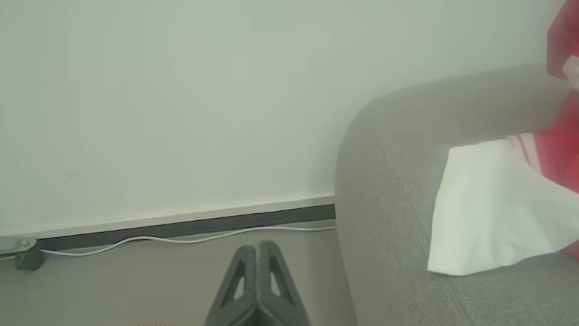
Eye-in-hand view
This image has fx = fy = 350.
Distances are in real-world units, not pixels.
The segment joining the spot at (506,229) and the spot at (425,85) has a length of 328 mm.
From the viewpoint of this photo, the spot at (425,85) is 528 mm away.
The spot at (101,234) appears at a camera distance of 853 mm.
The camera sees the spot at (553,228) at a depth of 211 mm.
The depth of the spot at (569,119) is 307 mm.
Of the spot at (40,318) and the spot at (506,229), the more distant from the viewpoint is the spot at (40,318).
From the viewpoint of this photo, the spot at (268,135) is 745 mm away.
